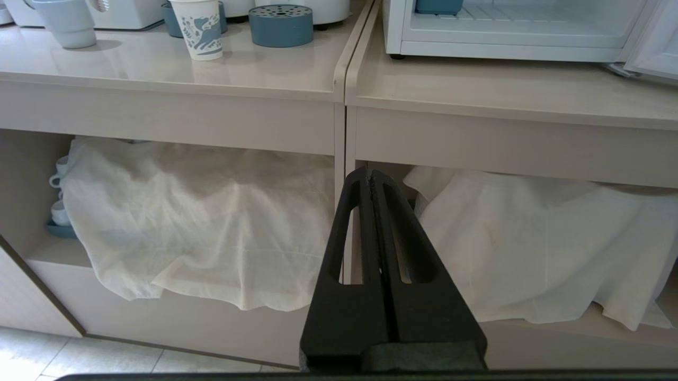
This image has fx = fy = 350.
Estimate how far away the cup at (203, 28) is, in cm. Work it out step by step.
Real span ≈ 5.8 cm
Edges: (182, 31), (220, 26)
Span in the image = √((220 - 182)² + (31 - 26)²) = 38 px
Depth = focal length · real span / span in the image = 350 · 5.8 / 38 = 53.4 cm
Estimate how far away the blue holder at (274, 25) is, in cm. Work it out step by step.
Real span ≈ 11.2 cm
Edges: (250, 25), (312, 25)
Span in the image = 312 - 250 = 62 px
Depth = focal length · real span / span in the image = 350 · 11.2 / 62 = 63.2 cm
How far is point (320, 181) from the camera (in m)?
0.796
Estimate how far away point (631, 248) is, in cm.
66.2
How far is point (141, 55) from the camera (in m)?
0.592
